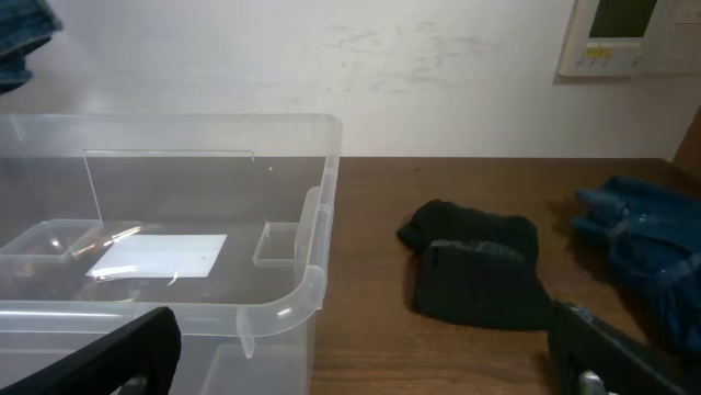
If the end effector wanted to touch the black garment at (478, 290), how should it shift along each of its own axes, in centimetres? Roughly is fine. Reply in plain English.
Move 11 cm right, 13 cm down and 17 cm forward.
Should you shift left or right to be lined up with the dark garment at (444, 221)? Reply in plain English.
Right for the dark garment at (444, 221).
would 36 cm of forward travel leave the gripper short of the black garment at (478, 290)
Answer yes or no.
No
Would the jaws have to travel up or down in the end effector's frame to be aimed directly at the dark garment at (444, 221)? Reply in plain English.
For pointing at the dark garment at (444, 221), the required vertical shift in the gripper's own frame is down.
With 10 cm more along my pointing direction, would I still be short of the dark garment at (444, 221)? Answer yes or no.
Yes
